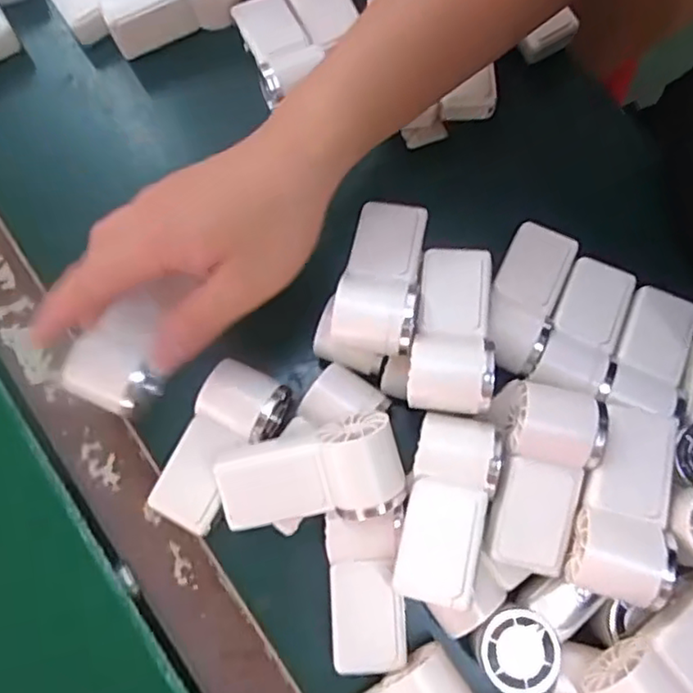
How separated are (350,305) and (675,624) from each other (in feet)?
0.723

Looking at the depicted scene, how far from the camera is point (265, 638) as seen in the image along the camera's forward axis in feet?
1.208

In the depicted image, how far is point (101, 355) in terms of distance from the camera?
0.363 metres

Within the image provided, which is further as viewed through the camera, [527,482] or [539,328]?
[539,328]

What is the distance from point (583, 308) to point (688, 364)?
0.225 ft

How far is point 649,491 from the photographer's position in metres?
0.312

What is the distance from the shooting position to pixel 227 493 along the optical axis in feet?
1.090

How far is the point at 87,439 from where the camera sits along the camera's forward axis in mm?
395

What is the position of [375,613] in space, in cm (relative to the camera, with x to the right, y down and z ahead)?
(1.6, 14.2, 34.3)

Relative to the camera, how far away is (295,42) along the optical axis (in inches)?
16.52

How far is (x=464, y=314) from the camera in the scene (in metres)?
0.343

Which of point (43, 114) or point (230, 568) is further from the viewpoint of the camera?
point (43, 114)

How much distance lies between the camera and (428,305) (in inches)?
13.65

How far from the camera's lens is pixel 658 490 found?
31.2 cm

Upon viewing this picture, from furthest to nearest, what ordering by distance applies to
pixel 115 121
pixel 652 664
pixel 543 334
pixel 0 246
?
1. pixel 115 121
2. pixel 0 246
3. pixel 543 334
4. pixel 652 664

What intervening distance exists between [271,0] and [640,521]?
15.65 inches

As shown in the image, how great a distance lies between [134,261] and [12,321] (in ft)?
0.444

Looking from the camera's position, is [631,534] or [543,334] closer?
[631,534]

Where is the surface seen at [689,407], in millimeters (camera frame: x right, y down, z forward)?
(195, 35, 355)

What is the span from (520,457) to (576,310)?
4.32 inches

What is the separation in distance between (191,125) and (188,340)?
209mm

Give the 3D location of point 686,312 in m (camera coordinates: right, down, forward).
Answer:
(0.209, -0.021, 0.382)

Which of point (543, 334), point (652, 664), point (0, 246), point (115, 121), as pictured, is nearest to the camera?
point (652, 664)
